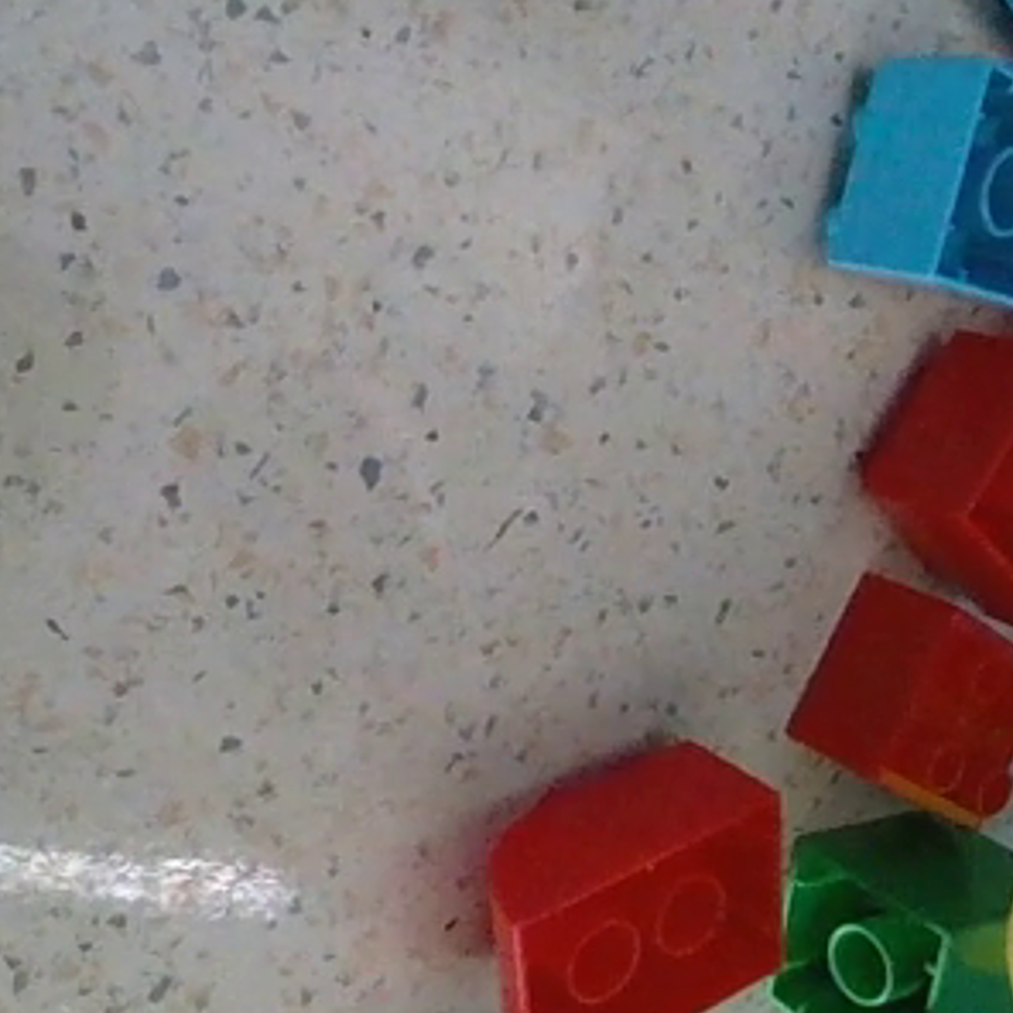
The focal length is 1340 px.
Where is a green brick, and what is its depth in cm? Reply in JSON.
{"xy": [901, 898], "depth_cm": 21.5}
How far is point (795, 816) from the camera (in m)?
0.233
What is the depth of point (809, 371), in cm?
21.1
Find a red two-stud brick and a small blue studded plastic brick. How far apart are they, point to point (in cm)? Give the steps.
Red two-stud brick: at (634, 888), depth: about 18.5 cm
Small blue studded plastic brick: at (970, 169), depth: about 19.1 cm
Gap in the image plane: about 11.3 cm
Depth gap = 19.1 - 18.5 = 0.6 cm
Total distance = sqrt(gap in the image plane^2 + depth gap^2) = sqrt(11.3^2 + 0.6^2) = 11.3 cm
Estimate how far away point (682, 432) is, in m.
0.200
